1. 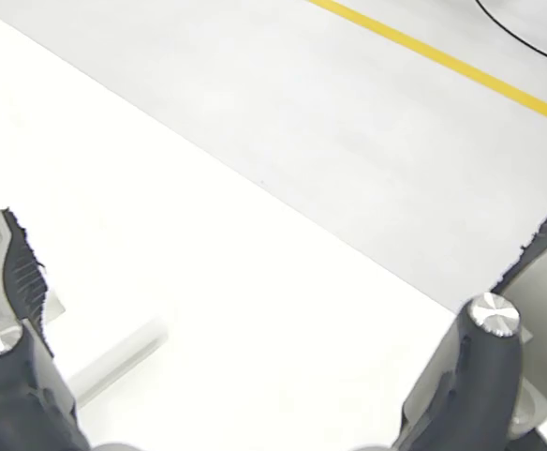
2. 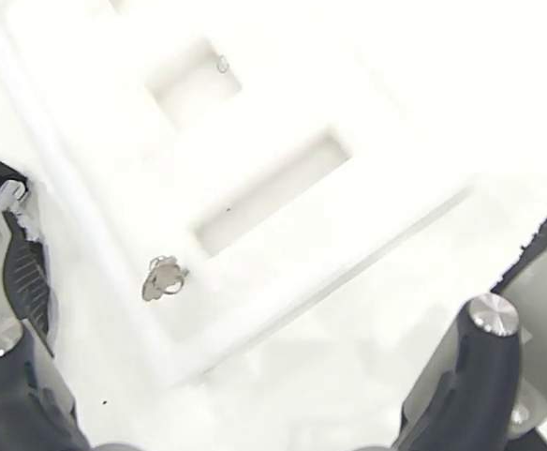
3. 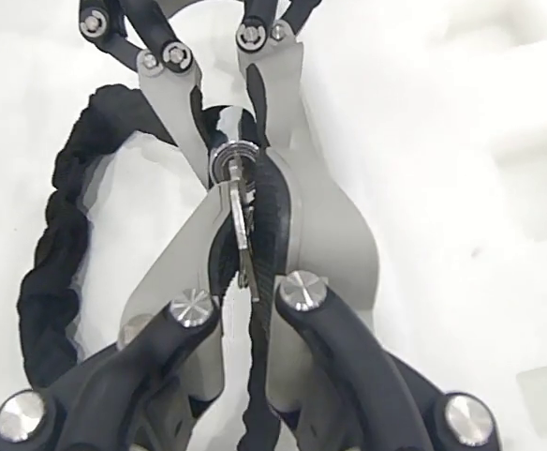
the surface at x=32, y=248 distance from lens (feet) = 1
